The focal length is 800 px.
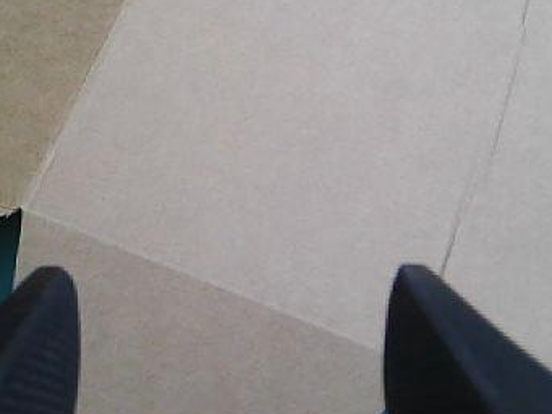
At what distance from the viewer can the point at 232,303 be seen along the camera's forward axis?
1.149ft

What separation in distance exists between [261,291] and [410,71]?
125mm

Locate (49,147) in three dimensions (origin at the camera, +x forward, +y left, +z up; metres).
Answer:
(0.374, 0.108, 0.028)

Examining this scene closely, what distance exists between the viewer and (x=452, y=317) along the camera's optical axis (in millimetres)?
104

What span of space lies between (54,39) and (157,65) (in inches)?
2.24

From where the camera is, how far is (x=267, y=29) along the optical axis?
389mm

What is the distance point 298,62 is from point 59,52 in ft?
0.396

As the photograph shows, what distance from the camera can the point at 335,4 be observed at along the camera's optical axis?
1.285 feet

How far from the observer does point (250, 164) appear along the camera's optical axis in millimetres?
368

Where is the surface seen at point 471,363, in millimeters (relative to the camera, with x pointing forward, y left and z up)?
(94, -22, -17)

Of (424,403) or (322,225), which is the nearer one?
(424,403)

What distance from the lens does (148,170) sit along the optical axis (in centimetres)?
36.9

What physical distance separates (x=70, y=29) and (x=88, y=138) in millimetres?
62

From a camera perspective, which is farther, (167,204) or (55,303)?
(167,204)

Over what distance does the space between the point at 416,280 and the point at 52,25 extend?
32.7 centimetres

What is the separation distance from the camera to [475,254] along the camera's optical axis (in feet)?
1.155

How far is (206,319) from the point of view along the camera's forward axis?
34.9cm

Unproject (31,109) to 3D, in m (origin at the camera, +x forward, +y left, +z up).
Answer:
(0.382, 0.119, 0.047)

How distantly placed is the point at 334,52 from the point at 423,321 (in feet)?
0.961

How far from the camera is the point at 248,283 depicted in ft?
1.156

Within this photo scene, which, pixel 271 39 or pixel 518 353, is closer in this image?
pixel 518 353
